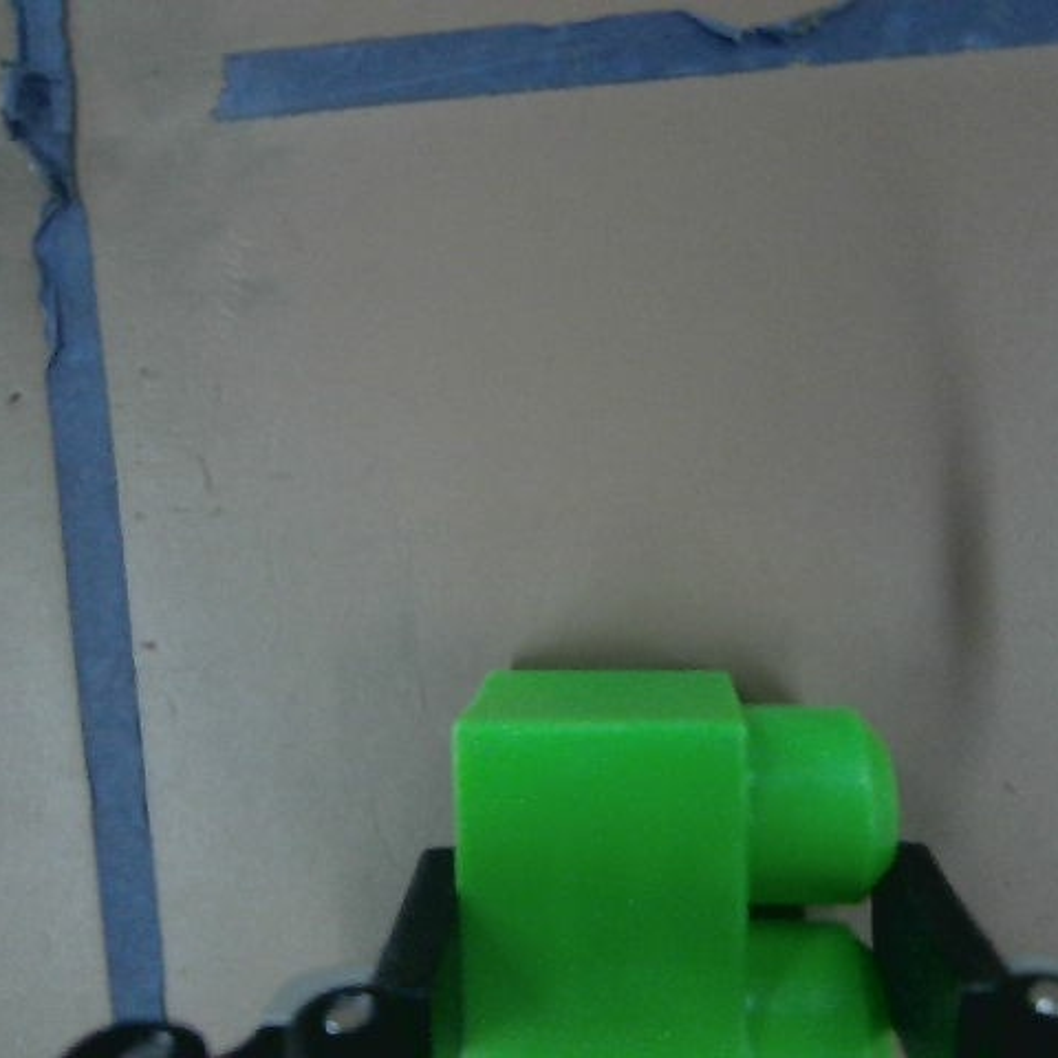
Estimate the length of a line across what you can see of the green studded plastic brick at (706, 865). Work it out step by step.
True size ~ 5.8 cm
Endpoints: (457, 865), (887, 865)
Apparent size = 887 - 457 = 430 px
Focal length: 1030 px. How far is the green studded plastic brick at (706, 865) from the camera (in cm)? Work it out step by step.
Distance from the camera = focal length * true size / apparent size = 1030 * 5.8 / 430 = 13.9 cm
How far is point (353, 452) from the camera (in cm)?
16.4
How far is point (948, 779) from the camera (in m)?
0.162
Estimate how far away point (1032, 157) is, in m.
0.152
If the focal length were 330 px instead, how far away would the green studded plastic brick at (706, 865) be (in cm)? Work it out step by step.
Distance from the camera = focal length * true size / apparent size = 330 * 5.8 / 430 = 4.5 cm
